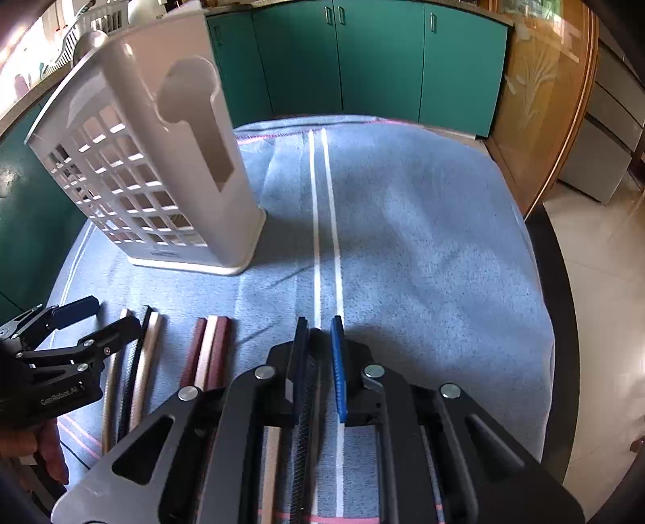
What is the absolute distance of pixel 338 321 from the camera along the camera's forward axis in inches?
4.68

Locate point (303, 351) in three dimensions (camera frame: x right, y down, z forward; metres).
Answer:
(-0.006, 0.036, 0.096)

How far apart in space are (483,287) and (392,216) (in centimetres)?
8.1

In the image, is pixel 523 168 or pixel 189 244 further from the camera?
pixel 523 168

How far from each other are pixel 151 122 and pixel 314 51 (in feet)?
4.311

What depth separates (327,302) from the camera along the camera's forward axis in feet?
0.478

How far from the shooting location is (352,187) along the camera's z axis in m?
0.189

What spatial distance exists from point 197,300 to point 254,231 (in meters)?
0.064

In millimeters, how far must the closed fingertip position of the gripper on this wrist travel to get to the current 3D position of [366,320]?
27

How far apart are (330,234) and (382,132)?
0.130 meters

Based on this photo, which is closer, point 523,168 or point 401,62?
point 523,168

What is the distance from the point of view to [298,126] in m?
0.247

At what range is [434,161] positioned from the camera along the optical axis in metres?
0.196

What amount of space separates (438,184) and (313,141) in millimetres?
127

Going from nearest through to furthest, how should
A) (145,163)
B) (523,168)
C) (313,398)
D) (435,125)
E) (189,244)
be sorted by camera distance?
(145,163) < (313,398) < (189,244) < (523,168) < (435,125)

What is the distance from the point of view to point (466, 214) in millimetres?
166

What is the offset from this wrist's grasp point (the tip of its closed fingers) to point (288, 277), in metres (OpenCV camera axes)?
(-0.020, -0.026, 0.029)

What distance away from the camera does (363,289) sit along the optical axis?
0.481 feet

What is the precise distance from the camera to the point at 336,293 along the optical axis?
5.82 inches

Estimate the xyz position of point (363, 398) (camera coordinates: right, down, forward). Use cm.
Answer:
(1.5, 4.5, 7.2)

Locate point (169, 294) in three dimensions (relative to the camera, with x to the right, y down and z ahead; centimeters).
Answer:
(-11.3, 2.5, 16.2)

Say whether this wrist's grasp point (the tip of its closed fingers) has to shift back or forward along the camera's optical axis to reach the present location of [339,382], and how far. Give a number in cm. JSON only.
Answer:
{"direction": "back", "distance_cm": 5.1}

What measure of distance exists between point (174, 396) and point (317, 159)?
0.208 metres

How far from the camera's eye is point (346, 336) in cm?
13.4

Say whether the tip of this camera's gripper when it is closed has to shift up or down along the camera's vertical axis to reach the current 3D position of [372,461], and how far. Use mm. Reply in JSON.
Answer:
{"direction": "down", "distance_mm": 65}

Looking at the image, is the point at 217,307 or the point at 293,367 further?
the point at 217,307

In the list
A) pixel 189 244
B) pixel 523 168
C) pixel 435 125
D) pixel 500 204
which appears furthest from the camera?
pixel 435 125
